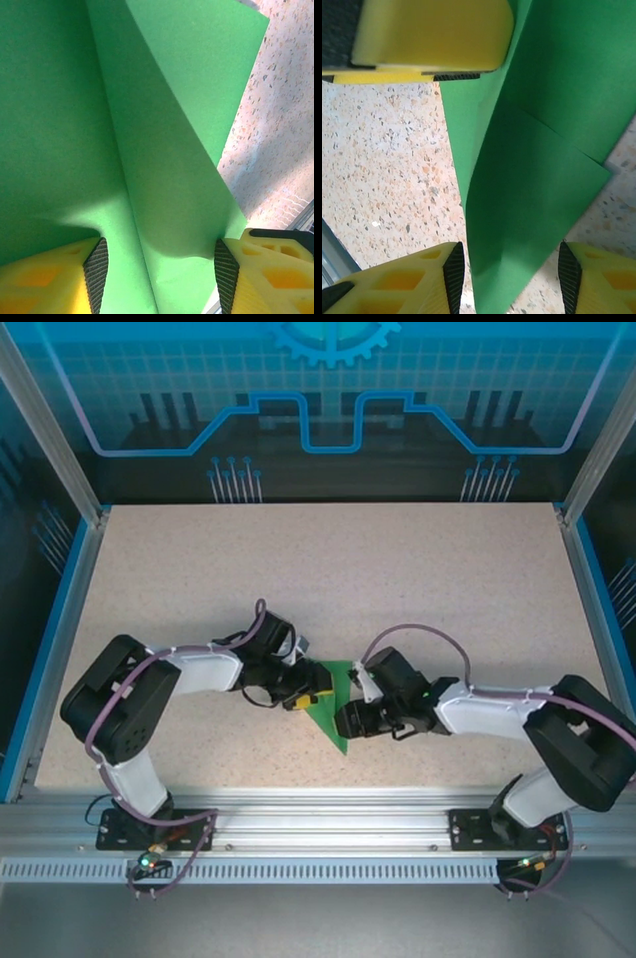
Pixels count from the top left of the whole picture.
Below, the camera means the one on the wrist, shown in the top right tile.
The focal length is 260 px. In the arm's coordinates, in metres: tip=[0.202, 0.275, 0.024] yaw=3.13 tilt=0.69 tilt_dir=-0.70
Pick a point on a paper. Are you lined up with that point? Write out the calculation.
Paper: at (559, 98)
Where the gripper would land if lowered vertically: (531, 241)
Error right in the image ≈ 0.014 m
Error up in the image ≈ 0.056 m
Image right, in the arm's axes = (cos(yaw), sin(yaw)) = (cos(3.13), sin(3.13)) = (-1.000, 0.012)
Image up, in the arm's axes = (-sin(yaw), cos(yaw)) = (-0.012, -1.000)
Move = error right × image right + error up × image up = 0.014 × (-1.000, 0.012) + 0.056 × (-0.012, -1.000) = (-0.015, -0.056) m
Goal = tip + move = (0.202, 0.275) + (-0.015, -0.056) = (0.187, 0.219) m
Length of the move = √((-0.015)² + (-0.056)²) = 0.058 m
Lined up (within 0.02 m)? 0.058 ≥ 0.02, so no
